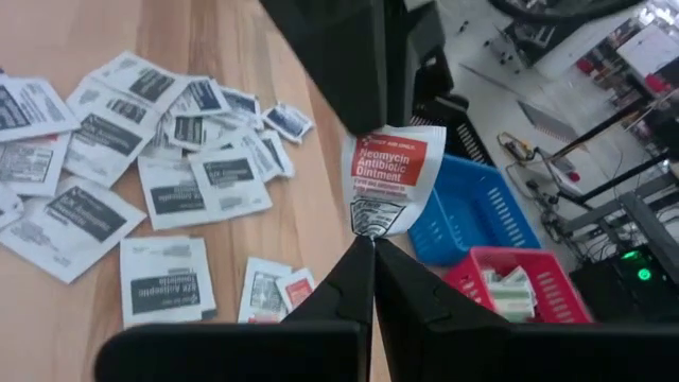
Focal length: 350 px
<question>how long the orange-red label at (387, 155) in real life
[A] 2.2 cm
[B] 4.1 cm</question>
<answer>[A] 2.2 cm</answer>
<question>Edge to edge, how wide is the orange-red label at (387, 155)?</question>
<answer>1.5 cm.</answer>
